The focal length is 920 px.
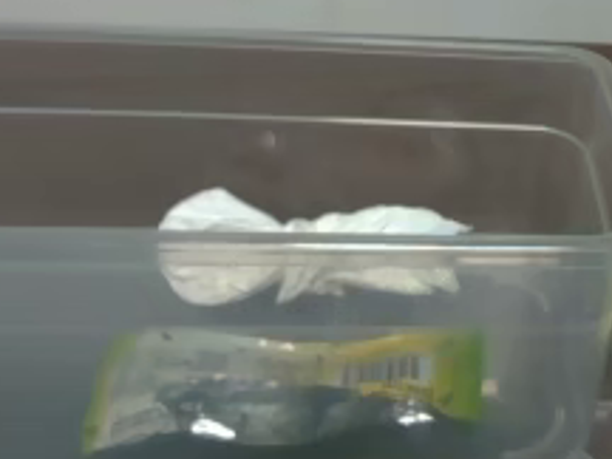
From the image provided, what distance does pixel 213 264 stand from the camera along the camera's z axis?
0.26 metres

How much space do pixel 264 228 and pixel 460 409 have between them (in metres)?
0.12

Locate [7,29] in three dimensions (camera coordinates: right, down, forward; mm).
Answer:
(-106, -74, 376)

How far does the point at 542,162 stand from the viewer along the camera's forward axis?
35.7cm

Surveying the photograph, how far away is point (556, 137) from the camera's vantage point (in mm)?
346

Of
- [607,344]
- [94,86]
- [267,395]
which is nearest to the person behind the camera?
[607,344]

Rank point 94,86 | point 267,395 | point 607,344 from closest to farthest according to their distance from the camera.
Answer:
point 607,344 → point 267,395 → point 94,86

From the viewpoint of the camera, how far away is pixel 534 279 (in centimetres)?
25.4

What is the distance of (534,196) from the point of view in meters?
0.37

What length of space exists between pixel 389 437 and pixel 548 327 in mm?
66

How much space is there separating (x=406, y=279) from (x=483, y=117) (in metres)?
0.12

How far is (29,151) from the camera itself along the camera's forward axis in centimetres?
39.5

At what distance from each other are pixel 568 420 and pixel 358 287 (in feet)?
0.29

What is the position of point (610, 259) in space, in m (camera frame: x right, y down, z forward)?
(0.083, 0.009, 0.244)

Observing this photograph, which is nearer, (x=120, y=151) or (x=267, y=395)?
(x=267, y=395)

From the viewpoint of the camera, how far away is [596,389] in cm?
28.4

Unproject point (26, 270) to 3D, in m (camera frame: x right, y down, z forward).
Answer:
(-0.071, 0.010, 0.271)

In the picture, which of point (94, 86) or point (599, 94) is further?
point (94, 86)

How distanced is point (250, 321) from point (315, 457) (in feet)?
0.18

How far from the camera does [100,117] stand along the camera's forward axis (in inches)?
15.11

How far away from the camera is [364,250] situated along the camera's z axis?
0.25m

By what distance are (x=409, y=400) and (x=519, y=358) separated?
0.128 ft
